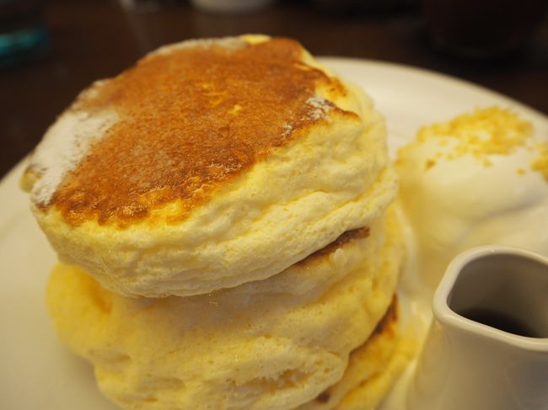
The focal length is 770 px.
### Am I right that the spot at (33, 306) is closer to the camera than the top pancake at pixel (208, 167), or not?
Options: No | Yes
No

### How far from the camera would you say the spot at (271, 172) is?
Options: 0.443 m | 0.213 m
0.213 m

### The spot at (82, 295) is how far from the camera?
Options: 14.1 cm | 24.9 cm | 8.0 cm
24.9 cm

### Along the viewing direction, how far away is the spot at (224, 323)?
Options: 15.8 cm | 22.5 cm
22.5 cm

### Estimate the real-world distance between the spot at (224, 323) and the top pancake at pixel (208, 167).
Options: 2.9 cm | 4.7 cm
4.7 cm

